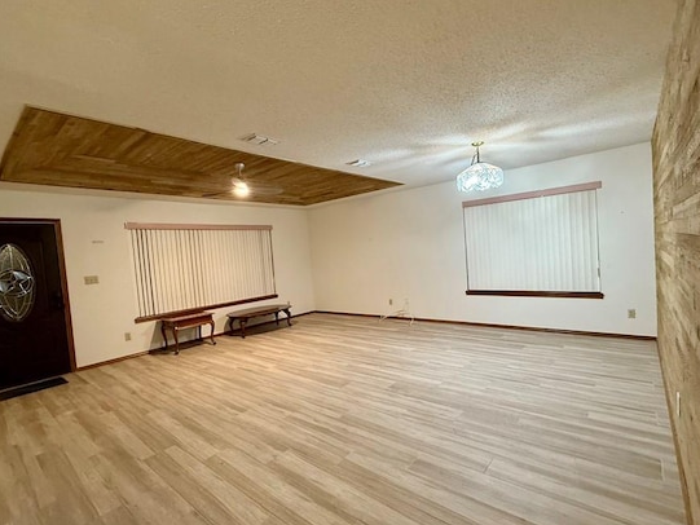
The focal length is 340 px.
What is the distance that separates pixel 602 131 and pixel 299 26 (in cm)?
335

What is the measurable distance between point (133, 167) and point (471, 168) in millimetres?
3465

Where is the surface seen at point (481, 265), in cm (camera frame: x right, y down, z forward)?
(211, 6, 543)

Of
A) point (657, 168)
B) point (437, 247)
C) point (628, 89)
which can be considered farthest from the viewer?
point (437, 247)

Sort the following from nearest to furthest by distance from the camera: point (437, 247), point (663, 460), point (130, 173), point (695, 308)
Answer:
point (695, 308), point (663, 460), point (130, 173), point (437, 247)

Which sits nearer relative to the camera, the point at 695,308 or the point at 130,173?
the point at 695,308

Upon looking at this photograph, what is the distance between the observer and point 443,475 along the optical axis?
6.55 ft

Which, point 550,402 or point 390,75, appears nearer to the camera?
point 390,75

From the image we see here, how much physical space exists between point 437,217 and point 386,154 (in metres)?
2.44

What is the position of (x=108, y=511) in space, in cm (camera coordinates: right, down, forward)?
(-137, 141, 187)

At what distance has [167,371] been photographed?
4.30 m

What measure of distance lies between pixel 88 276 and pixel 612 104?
20.5 feet

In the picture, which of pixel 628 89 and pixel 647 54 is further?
pixel 628 89

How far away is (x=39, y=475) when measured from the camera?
7.41 feet

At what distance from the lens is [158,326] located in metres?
5.36

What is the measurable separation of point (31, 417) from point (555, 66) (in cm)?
515

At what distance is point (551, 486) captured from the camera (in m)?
1.84

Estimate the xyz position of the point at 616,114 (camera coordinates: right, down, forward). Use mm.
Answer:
(2289, -1270, 2944)

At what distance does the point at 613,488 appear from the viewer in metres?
1.80

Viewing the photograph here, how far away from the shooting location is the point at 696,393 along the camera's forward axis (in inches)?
53.0

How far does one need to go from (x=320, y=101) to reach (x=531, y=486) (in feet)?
8.82

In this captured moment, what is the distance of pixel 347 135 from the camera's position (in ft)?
9.93

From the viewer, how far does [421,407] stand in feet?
9.36
